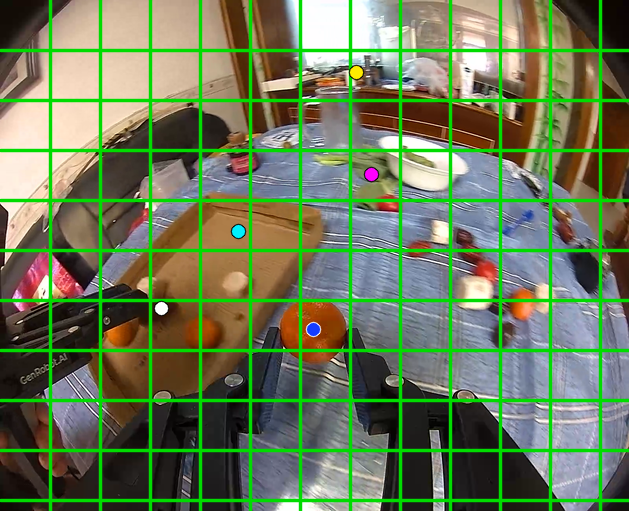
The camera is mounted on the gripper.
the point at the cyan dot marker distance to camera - 32.6 centimeters
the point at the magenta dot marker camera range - 37.5 centimeters
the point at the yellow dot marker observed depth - 77.7 centimeters
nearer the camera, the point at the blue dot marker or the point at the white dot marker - the point at the blue dot marker
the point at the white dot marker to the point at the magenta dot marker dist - 37.3 centimeters
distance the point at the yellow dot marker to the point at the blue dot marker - 113.5 centimeters
